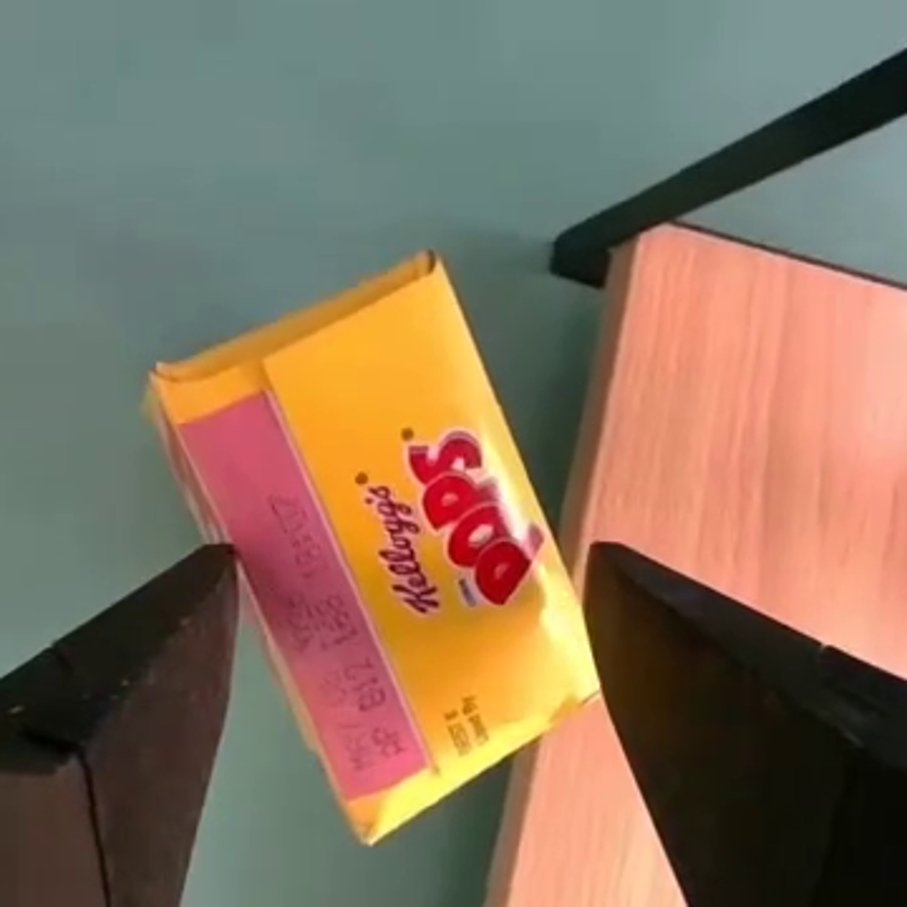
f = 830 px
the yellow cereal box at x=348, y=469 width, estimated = 0.039 m
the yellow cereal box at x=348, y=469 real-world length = 0.066 m
